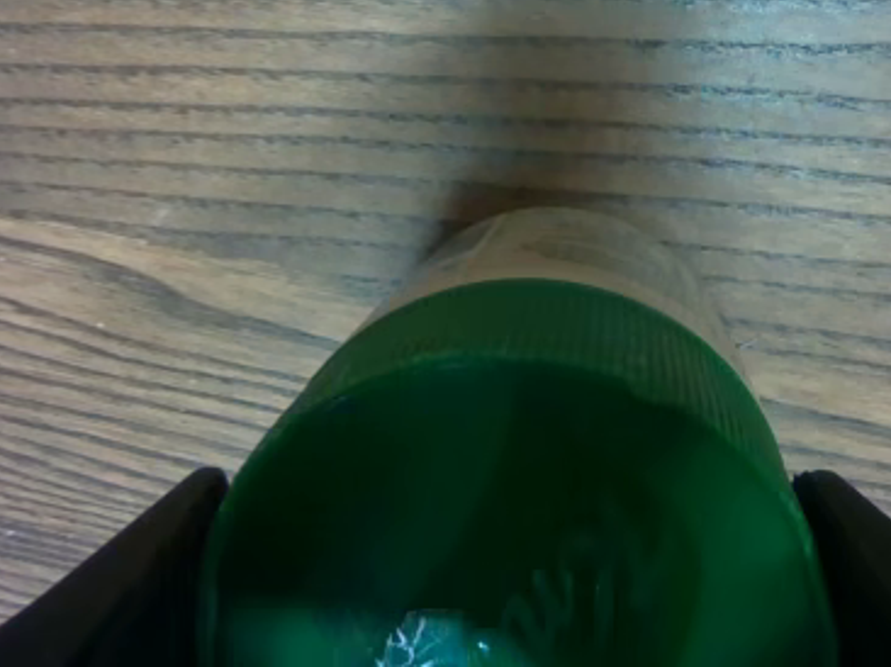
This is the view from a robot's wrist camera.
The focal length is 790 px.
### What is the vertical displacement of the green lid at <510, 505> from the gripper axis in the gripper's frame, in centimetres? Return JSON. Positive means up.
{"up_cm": 1.8}

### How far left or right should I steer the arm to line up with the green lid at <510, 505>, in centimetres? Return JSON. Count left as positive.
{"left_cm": 0.2}

